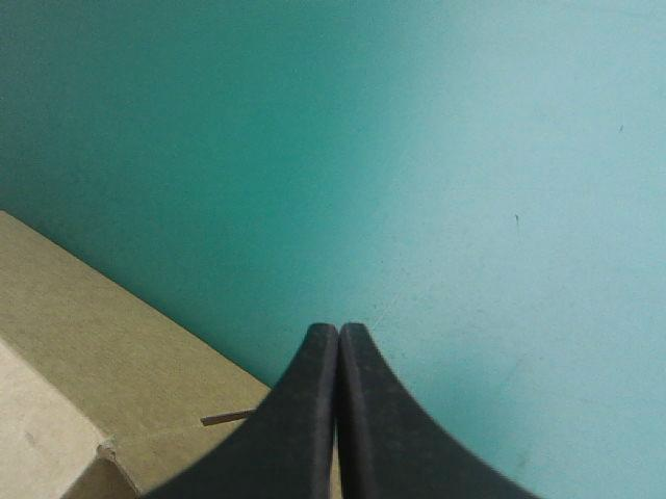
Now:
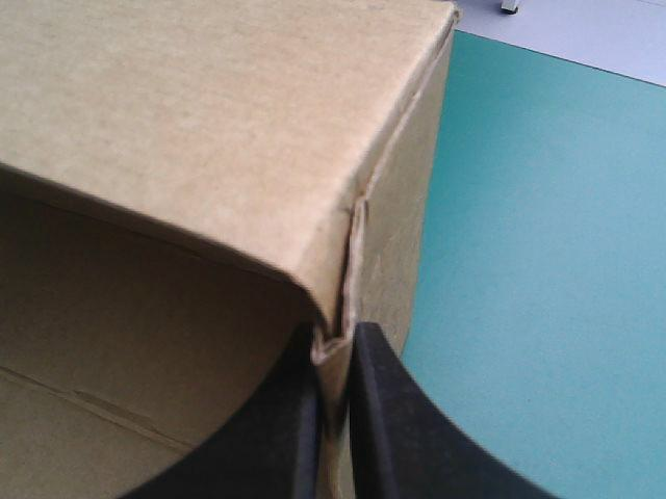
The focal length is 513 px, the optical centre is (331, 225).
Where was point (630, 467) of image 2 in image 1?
[438, 297]
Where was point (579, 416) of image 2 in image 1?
[404, 271]
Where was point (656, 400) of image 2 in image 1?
[456, 246]
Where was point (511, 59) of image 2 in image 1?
out of view
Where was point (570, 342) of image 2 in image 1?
[398, 219]
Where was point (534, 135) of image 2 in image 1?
[363, 38]
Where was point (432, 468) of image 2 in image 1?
on the gripper
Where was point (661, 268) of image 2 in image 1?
[463, 139]
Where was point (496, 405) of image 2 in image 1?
[350, 279]
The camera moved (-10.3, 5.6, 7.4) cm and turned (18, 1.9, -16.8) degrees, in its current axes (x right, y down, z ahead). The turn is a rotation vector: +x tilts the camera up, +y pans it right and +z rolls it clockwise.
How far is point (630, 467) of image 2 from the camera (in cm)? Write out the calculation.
Match in image 1: (438, 297)
Lens distortion: small
Without the rotation = (438, 297) rotated by (-18, -1.9, 16.8) degrees = (378, 502)
Disparity in x = 378 - 630 = -252 px
Pixels from centre = 378 - 331 = 47 px
Depth = (focal length * move right - pixels from centre * move ahead) / disparity = (513 * (-10.3) - 47 * 7.4) / (-252) = (-5283.9 - 347.8) / (-252) = -5631.7 / (-252) = 22.3 cm
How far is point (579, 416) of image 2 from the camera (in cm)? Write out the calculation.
Match in image 1: (404, 271)
Lens distortion: small
Without the rotation = (404, 271) rotated by (-18, -1.9, 16.8) degrees = (350, 460)
Disparity in x = 350 - 579 = -229 px
Pixels from centre = 350 - 331 = 19 px
Depth = (focal length * move right - pixels from centre * move ahead) / disparity = (513 * (-10.3) - 19 * 7.4) / (-229) = (-5283.9 - 140.6) / (-229) = -5424.5 / (-229) = 23.7 cm
